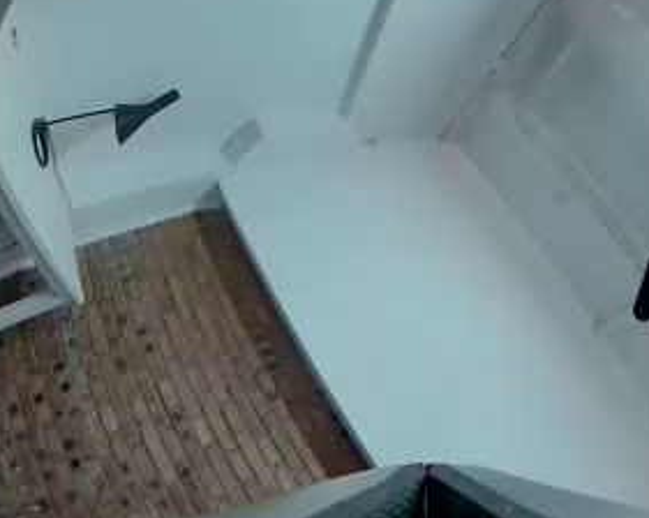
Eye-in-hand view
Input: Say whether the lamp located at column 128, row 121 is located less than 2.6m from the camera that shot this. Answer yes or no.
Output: yes
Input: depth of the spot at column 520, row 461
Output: 1.086m
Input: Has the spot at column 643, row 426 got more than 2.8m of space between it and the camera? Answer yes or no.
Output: no
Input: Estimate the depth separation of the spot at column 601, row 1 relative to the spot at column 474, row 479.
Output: 1.179m
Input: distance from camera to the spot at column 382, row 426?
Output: 1.105m
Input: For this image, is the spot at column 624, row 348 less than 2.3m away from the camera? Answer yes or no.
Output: yes
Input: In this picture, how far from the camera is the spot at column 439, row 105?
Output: 1.955m
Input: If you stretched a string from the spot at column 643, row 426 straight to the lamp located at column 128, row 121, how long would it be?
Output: 2.674m
